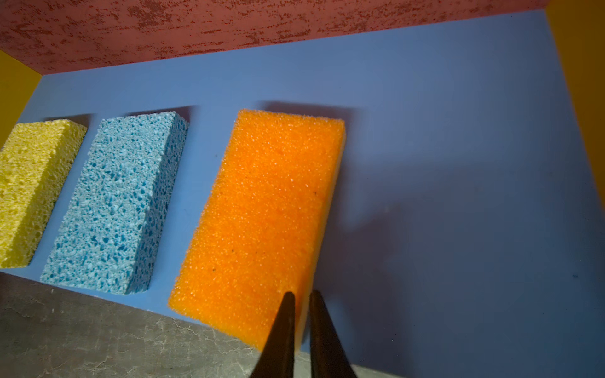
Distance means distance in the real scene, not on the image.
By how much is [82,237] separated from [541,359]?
10.14 inches

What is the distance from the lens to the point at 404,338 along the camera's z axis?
0.10 metres

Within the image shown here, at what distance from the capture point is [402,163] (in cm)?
12.5

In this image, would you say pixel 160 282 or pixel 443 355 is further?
pixel 160 282

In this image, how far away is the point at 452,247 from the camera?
0.11m

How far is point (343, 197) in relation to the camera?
0.417 feet

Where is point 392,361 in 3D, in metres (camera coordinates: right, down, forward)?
(0.044, 0.077, 0.099)

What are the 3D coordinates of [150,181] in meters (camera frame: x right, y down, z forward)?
(-0.101, -0.002, 0.144)

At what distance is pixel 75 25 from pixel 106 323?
454mm

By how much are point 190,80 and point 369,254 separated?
19.8 centimetres

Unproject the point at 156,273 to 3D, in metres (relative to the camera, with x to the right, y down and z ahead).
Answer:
(-0.094, 0.056, 0.141)

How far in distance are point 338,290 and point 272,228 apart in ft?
0.15

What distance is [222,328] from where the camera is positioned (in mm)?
100

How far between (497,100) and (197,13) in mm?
378

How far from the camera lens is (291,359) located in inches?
2.85

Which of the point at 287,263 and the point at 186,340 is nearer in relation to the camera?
the point at 287,263

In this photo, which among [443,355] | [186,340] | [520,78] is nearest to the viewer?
[443,355]

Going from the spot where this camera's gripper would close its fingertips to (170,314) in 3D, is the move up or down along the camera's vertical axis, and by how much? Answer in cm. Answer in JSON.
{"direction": "down", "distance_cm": 2.5}

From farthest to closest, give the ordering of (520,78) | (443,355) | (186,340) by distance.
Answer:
(186,340)
(520,78)
(443,355)

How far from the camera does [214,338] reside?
258mm

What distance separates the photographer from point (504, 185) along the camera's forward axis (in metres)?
0.11

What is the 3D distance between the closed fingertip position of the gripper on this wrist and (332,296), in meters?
0.03

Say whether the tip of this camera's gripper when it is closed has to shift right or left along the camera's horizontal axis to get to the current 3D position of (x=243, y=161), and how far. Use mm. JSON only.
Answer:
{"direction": "left", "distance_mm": 31}

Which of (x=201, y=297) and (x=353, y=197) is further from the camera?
(x=353, y=197)

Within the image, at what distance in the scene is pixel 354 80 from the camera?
0.494ft

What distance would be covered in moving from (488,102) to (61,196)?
0.33 meters

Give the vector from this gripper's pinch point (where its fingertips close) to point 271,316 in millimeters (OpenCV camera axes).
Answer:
(-11, 6, 2)
